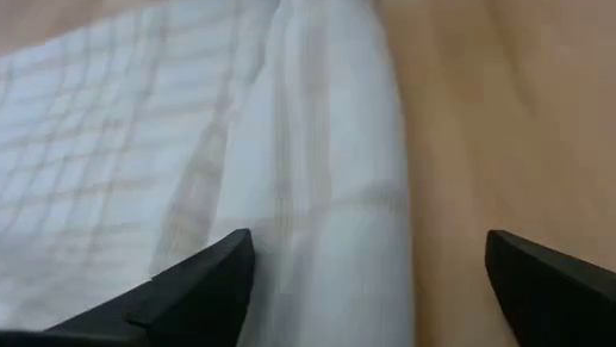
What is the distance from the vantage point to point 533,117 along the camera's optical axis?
13.1cm

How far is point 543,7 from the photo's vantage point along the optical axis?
0.518 ft

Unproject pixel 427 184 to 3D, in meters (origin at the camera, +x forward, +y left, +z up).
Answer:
(0.132, -0.041, -0.004)

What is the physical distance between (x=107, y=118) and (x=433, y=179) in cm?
16.8

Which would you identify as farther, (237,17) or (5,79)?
(5,79)

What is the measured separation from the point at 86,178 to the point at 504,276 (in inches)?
7.13

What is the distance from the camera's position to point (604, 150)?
0.12 metres

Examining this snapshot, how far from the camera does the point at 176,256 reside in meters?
0.14

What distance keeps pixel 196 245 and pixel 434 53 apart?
125 mm

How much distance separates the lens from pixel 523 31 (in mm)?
154

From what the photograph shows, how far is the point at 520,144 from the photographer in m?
0.13

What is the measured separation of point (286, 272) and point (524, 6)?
0.15m

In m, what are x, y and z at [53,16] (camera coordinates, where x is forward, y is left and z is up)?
(0.329, 0.205, 0.127)

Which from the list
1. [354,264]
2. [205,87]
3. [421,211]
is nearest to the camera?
[354,264]

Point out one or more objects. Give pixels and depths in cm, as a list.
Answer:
- roll (331, 208): 11.5 cm

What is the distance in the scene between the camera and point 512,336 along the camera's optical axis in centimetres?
9.8

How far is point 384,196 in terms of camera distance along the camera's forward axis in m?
0.11

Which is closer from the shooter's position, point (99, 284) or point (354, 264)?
point (354, 264)
